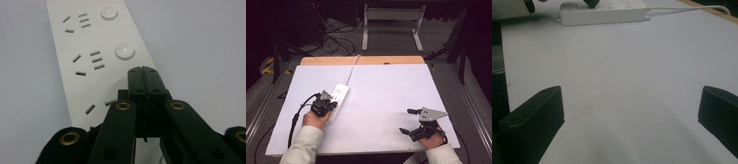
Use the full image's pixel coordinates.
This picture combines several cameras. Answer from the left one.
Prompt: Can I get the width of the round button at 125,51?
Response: 15mm

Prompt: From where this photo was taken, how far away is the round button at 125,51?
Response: 123mm

